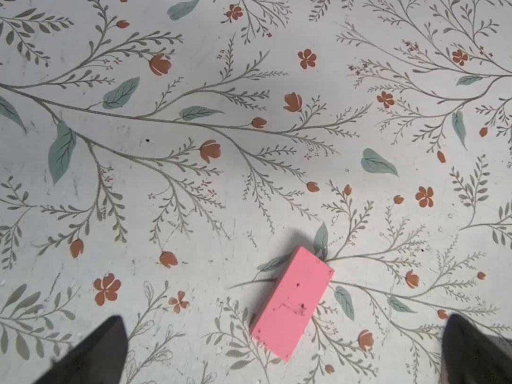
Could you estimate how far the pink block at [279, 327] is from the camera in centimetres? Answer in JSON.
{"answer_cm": 20.0}
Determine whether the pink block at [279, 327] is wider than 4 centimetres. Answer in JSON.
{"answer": false}
